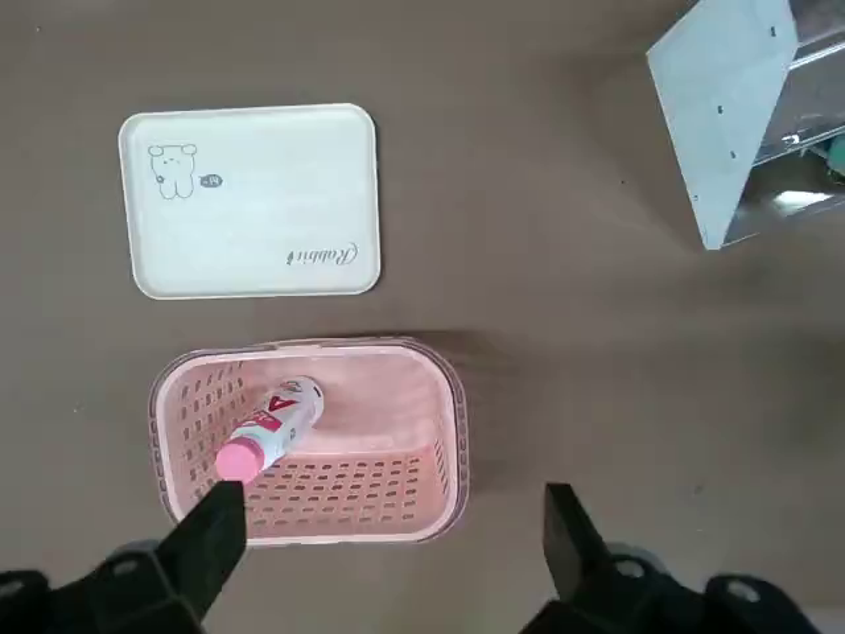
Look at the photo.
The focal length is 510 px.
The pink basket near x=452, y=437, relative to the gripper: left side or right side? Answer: Right.
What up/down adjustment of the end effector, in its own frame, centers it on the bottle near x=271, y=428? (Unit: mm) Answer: 93 mm down.
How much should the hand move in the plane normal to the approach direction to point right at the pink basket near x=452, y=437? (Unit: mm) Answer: 28 mm to the right, 93 mm down.
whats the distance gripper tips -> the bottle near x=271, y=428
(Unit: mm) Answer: 372 mm.
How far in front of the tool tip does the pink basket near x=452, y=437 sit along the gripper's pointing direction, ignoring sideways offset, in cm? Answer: 30.5 cm.
